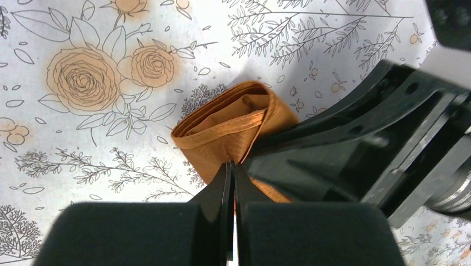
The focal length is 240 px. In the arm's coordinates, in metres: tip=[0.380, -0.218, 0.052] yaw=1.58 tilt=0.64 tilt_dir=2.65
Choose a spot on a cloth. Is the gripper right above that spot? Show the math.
Cloth: pixel (247, 113)
Where the gripper would land: (216, 144)
Offset right in the image ~ 0.014 m
Offset up in the image ~ 0.029 m
Image right, in the arm's axes = (cos(yaw), sin(yaw)) = (cos(1.58), sin(1.58)) = (-0.009, 1.000)
Image up, in the arm's axes = (-sin(yaw), cos(yaw)) = (-1.000, -0.009)
Move = offset right * image right + offset up * image up = 0.014 * (-0.009, 1.000) + 0.029 * (-1.000, -0.009) = (-0.029, 0.014) m
Target = tip + move = (0.380, -0.218) + (-0.029, 0.014) = (0.351, -0.204) m
Length of the move = sqrt((-0.029)**2 + 0.014**2) = 0.032 m
Lined up (within 0.02 m)? 0.032 >= 0.02, so no
